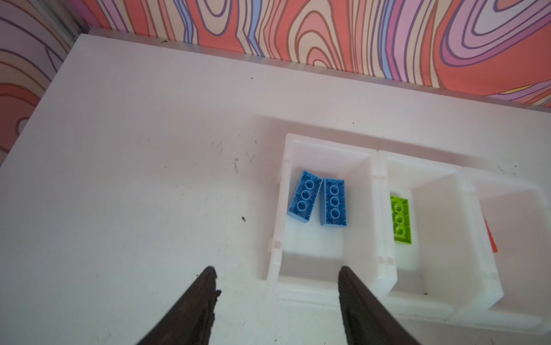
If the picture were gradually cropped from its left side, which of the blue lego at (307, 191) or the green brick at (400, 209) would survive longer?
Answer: the green brick
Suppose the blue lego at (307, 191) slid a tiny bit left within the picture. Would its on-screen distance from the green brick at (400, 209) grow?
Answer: yes
